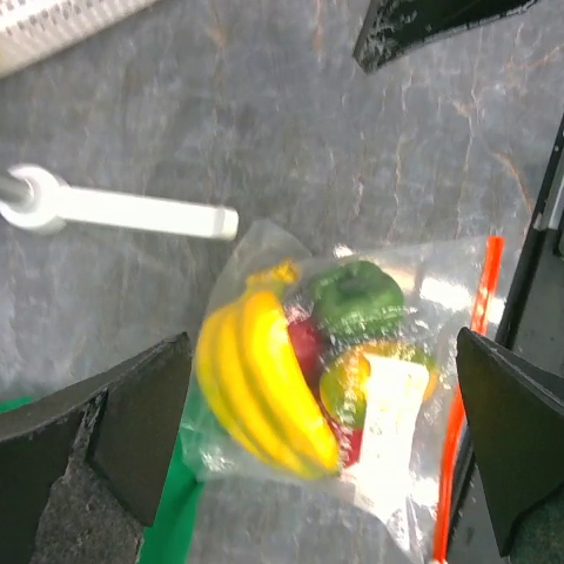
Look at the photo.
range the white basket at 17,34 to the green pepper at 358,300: 36.6 cm
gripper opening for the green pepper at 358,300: 7.4 cm
